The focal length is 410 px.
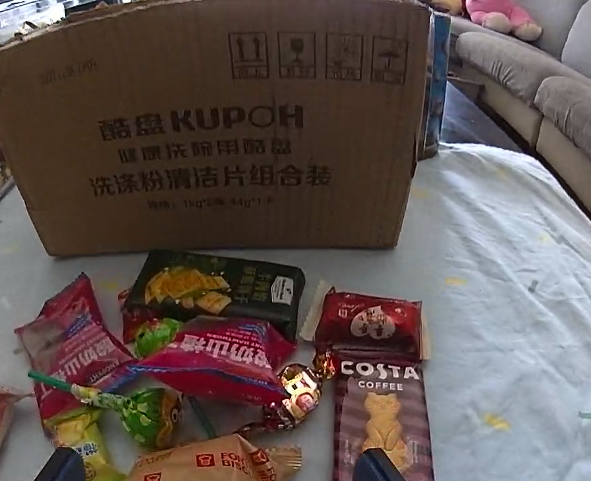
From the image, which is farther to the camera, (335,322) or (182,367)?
(335,322)

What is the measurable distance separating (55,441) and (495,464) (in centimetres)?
19.2

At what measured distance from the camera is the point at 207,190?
0.713ft

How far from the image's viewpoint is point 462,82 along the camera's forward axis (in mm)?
1458

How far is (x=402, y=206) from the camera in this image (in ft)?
0.756

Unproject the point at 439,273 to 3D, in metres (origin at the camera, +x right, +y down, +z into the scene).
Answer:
(0.088, 0.016, 0.238)

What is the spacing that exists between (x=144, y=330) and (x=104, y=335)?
0.022 m

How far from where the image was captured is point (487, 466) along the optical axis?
5.60 inches

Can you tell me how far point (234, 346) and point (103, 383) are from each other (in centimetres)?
6.8

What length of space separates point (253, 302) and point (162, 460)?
0.090 meters

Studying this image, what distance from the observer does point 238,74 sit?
0.581 ft

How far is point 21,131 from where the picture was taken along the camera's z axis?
0.179 m

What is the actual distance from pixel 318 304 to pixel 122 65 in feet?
0.487

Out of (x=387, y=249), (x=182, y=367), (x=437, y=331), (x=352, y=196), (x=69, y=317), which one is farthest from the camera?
(x=387, y=249)

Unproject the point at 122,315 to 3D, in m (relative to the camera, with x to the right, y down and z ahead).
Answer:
(-0.088, 0.036, 0.191)

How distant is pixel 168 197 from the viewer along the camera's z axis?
0.218 metres

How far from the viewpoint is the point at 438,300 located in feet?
0.721

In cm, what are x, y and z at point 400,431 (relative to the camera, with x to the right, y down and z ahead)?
(4.5, 7.4, 14.8)

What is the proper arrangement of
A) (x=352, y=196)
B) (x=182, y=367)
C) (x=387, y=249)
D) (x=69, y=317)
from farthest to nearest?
1. (x=387, y=249)
2. (x=352, y=196)
3. (x=69, y=317)
4. (x=182, y=367)

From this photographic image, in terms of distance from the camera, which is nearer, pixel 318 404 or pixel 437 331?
pixel 318 404

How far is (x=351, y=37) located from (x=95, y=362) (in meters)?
0.188

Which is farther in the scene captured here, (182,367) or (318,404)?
(318,404)

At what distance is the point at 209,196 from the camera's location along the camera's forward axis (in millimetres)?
220
